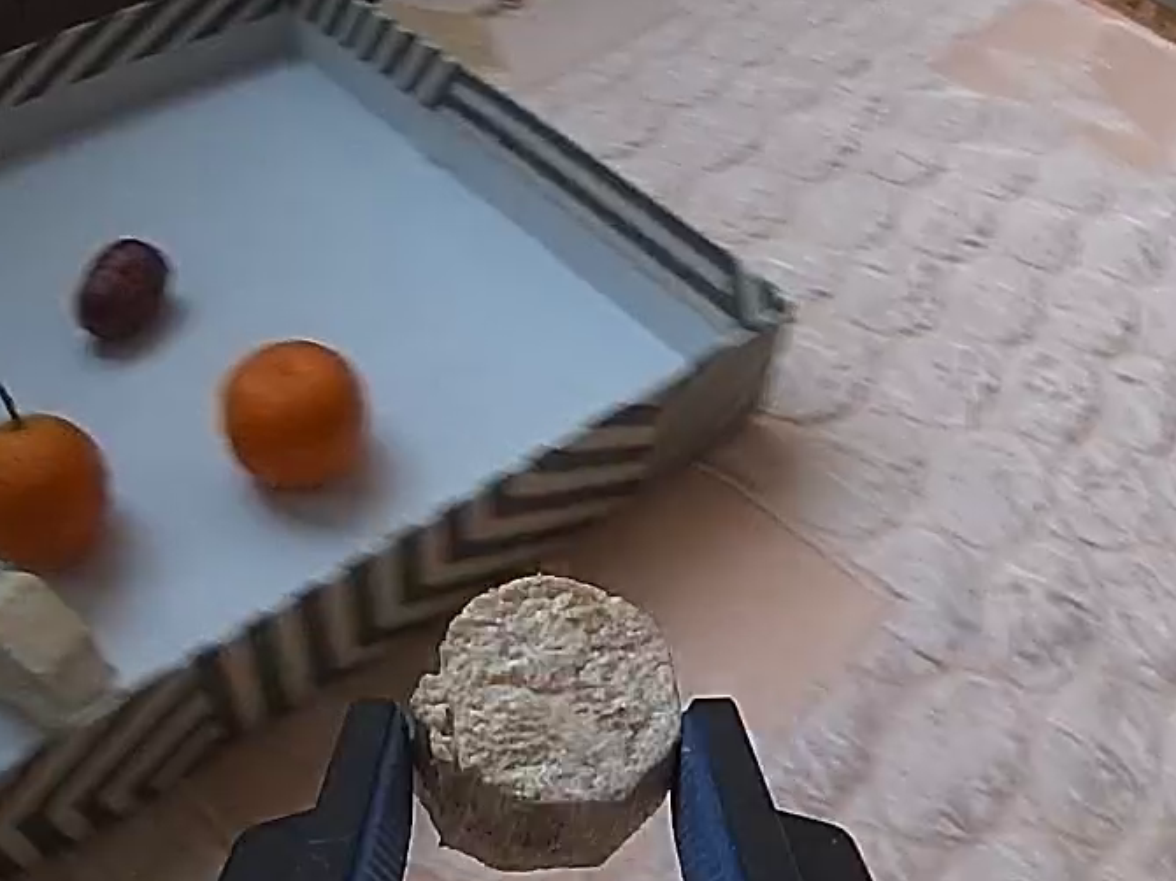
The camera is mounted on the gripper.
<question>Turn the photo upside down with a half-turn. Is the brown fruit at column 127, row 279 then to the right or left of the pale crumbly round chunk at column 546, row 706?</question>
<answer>Right</answer>
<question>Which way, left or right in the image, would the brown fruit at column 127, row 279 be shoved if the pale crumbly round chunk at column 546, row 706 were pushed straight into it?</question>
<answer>Left</answer>
